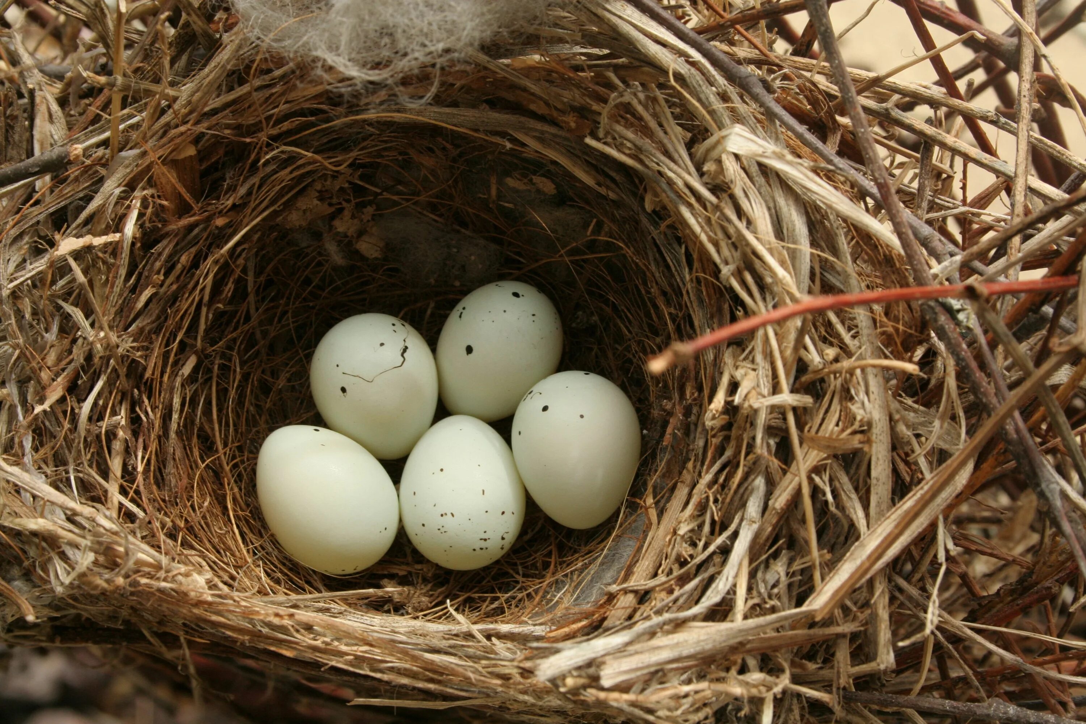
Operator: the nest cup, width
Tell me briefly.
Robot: About 0.06 m across.
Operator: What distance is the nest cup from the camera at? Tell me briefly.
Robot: It's about 0.12 m away.
